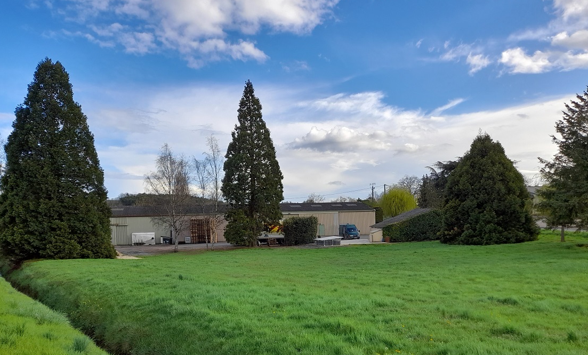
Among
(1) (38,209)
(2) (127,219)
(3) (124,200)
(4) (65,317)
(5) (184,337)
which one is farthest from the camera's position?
(3) (124,200)

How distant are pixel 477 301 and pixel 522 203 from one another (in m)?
20.6

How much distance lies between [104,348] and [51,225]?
1791 centimetres

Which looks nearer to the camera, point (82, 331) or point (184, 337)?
point (184, 337)

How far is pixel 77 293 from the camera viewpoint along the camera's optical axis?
11.3 meters

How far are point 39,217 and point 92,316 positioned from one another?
16.5 metres

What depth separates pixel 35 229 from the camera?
22026 mm

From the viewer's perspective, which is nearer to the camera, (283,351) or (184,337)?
(283,351)

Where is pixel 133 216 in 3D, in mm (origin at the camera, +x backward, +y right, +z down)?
(-43112, -18333, 4467)

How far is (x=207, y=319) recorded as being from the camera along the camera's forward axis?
6.96m

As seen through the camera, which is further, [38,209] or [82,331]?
[38,209]

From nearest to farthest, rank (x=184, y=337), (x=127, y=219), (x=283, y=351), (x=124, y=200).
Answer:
(x=283, y=351) → (x=184, y=337) → (x=127, y=219) → (x=124, y=200)

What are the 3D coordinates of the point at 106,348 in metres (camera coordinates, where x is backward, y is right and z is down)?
(-7.87, -3.90, 3.55)

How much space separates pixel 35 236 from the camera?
72.4 feet

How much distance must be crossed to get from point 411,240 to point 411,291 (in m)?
28.1

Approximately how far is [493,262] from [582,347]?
11.6m

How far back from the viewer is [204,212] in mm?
41569

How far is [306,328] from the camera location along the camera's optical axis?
20.3ft

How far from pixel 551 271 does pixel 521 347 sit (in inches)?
359

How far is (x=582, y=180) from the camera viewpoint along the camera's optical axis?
17.7m

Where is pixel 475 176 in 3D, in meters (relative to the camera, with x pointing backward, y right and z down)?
(-26.87, 12.83, -0.09)

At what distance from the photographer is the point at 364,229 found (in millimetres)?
50515

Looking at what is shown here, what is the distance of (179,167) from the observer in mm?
34134
